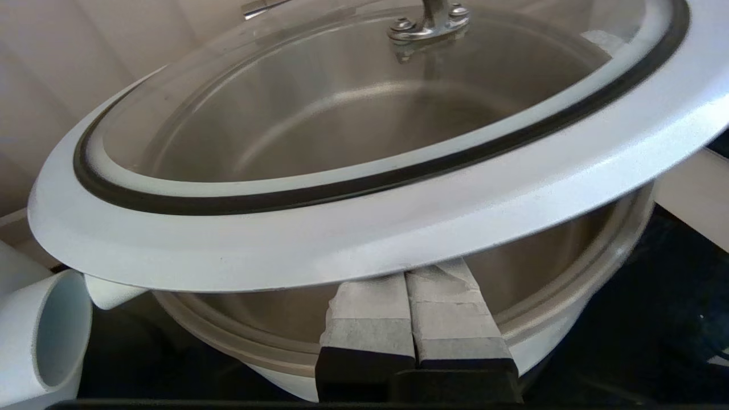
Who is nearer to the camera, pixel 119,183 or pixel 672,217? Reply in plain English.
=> The nearer to the camera, of pixel 119,183 and pixel 672,217, is pixel 119,183.
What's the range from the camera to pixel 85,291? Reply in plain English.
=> In this image, the depth of pixel 85,291 is roughly 257 mm.
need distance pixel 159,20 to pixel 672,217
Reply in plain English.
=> distance from pixel 159,20 to pixel 672,217 is roughly 498 mm
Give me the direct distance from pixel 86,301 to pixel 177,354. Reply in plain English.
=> The 3D distance between pixel 86,301 and pixel 177,354 comes to 75 mm.
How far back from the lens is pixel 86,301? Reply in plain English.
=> The distance between the lens and pixel 86,301 is 255 mm.
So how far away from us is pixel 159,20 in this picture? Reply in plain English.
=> The image puts pixel 159,20 at a depth of 367 mm.
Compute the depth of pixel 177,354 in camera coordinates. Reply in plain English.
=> Relative to the camera, pixel 177,354 sits at a depth of 285 mm.
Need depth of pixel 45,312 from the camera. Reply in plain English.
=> In camera coordinates, pixel 45,312 has a depth of 224 mm.
